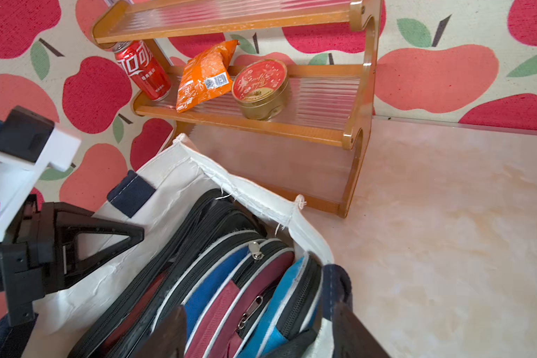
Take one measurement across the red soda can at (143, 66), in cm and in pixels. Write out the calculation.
Physical size ≈ 6.3 cm
Endpoints: (131, 78), (154, 58)
Size in the image = √((154 − 131)² + (78 − 58)²) = 30 px
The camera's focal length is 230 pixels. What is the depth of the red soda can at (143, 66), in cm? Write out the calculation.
Depth = focal length × physical size ÷ size in the image = 230 × 6.3 ÷ 30 = 48.3 cm
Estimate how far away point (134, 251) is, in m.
0.26
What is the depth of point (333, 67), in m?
0.40
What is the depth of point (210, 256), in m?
0.25
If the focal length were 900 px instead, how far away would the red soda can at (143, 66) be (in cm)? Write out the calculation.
Depth = focal length × physical size ÷ size in the image = 900 × 6.3 ÷ 30 = 189.0 cm
